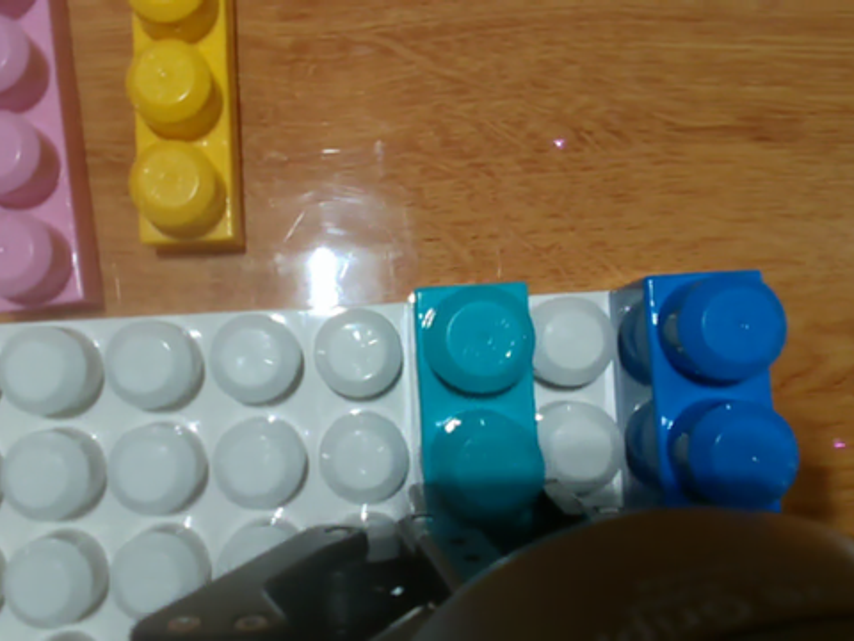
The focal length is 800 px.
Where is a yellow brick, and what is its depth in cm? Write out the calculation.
Location: (191, 205)
Opposite edges: (138, 127), (238, 122)
Size in the image = √((238 − 138)² + (127 − 122)²) = 100 px
Real size ≈ 3.2 cm
Distance from the camera = focal length × real size ÷ size in the image = 800 × 3.2 ÷ 100 = 25.6 cm
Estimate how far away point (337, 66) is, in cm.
28.4
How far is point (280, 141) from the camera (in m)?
0.283
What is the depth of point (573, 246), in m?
0.277
